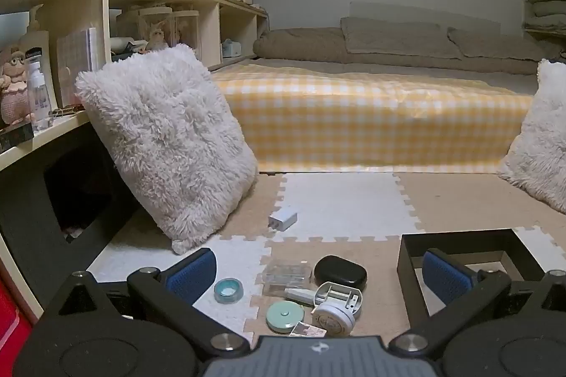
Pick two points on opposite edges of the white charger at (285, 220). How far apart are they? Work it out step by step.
Actual span ≈ 5.7 cm
Edge pixels: (268, 220), (297, 220)
Apparent span = 297 − 268 = 29 px
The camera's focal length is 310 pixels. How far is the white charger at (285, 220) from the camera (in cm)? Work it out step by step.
Depth = focal length × actual span / apparent span = 310 × 5.7 / 29 = 60.9 cm
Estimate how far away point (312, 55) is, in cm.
170.9
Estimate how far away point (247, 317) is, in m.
0.393
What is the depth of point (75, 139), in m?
0.413
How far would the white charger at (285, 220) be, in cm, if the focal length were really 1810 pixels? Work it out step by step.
Depth = focal length × actual span / apparent span = 1810 × 5.7 / 29 = 355.8 cm
